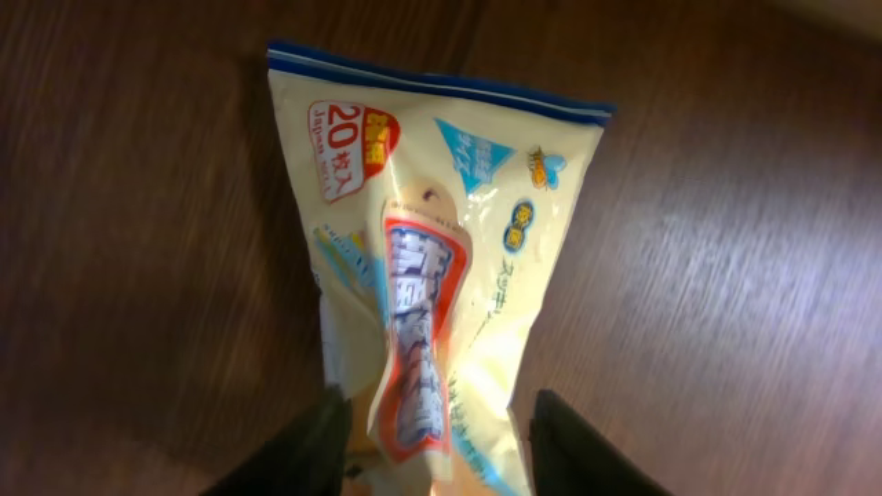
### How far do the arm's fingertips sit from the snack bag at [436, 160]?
9.1 cm

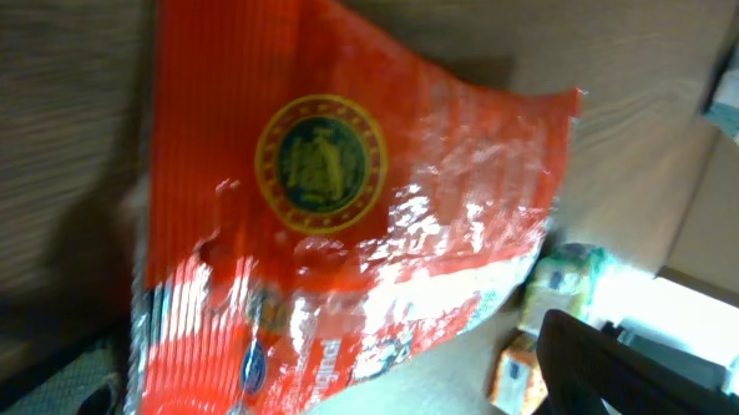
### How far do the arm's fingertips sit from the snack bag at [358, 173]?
3.8 cm

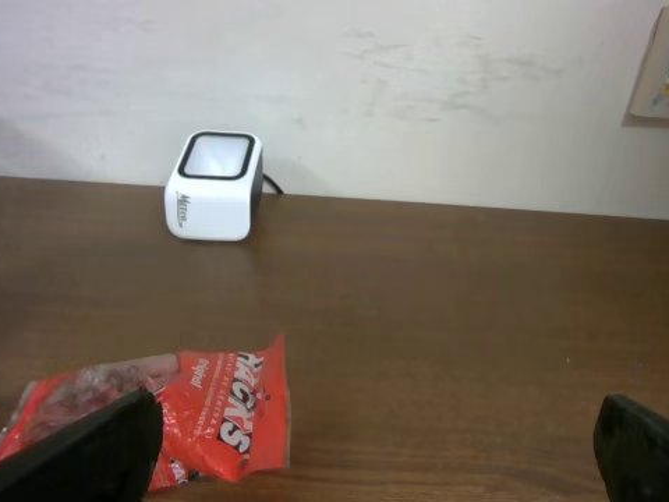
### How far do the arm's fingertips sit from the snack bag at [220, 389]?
20.8 cm

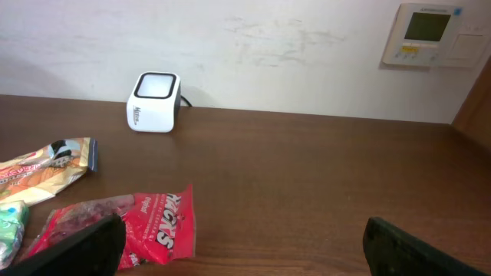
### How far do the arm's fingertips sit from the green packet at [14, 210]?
30.6 cm

